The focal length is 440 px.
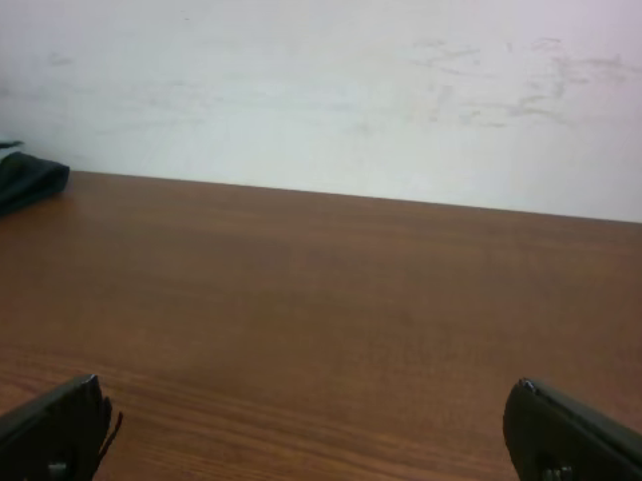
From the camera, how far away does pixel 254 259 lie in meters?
0.471

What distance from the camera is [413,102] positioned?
1.849 ft

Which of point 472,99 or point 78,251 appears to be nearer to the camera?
point 78,251

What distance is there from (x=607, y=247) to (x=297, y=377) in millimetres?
406

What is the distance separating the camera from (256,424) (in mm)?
289

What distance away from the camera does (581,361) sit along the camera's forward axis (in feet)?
1.141

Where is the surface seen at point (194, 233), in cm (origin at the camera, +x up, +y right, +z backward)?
(0.9, -15.3, -52.0)

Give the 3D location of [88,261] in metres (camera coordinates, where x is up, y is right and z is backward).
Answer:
(-0.023, -0.253, -0.461)

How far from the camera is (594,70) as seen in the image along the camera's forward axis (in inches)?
20.10

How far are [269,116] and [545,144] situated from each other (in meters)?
0.364

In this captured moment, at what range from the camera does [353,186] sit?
63.0cm

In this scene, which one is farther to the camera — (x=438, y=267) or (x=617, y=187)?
(x=617, y=187)

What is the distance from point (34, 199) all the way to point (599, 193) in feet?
2.511

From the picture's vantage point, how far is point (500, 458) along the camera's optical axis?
0.889ft

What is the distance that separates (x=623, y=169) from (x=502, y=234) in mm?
182

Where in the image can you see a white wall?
(309, 92)

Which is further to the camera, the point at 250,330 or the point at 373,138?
the point at 373,138

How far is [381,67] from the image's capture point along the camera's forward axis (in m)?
0.551
